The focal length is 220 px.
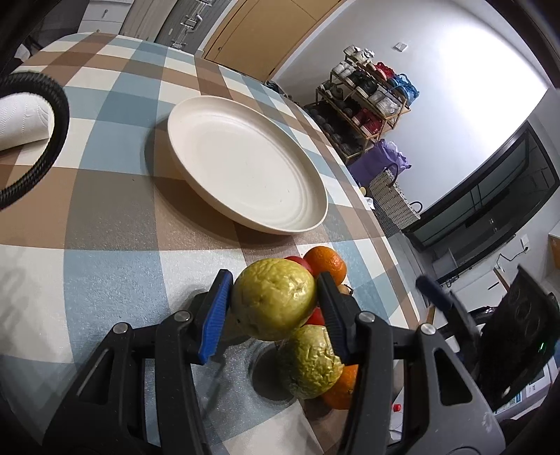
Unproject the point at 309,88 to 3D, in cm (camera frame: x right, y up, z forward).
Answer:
(41.8, 156.0, 218.3)

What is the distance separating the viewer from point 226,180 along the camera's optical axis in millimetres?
207

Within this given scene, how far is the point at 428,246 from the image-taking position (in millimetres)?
2583

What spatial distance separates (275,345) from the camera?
141mm

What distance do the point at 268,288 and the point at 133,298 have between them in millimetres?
81

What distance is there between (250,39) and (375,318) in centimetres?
277.7

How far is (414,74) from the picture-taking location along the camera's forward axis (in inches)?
54.19

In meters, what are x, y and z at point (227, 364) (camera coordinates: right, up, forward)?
(-0.030, -0.092, 0.112)

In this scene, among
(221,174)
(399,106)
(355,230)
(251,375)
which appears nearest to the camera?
(251,375)

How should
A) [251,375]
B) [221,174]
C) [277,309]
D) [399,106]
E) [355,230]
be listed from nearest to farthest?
[277,309] → [251,375] → [221,174] → [355,230] → [399,106]

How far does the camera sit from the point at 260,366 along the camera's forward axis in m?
0.123

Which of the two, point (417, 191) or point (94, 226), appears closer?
point (94, 226)

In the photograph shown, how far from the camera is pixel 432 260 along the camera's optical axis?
2.707 meters

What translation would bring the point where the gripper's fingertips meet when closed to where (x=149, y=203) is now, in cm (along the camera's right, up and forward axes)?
(-9.3, 4.7, 1.1)

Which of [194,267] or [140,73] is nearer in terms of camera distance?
[194,267]

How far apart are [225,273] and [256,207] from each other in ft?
0.351

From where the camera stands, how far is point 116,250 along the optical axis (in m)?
0.107

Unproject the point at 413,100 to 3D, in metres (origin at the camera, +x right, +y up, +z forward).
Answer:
(1.197, 1.023, 1.339)

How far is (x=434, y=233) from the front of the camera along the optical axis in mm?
2393

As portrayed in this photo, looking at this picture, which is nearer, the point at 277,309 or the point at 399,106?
the point at 277,309

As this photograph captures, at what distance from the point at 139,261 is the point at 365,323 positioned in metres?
0.129

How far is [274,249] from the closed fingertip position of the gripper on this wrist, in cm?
7.0

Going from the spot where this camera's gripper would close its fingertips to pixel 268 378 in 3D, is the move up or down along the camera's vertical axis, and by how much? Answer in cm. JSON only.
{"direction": "down", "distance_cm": 7.7}

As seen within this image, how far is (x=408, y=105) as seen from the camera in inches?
53.76

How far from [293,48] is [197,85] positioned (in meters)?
2.651

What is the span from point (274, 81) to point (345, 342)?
3.154 m

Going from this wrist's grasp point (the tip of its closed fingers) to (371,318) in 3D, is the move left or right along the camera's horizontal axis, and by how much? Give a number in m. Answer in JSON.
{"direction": "right", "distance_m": 0.038}
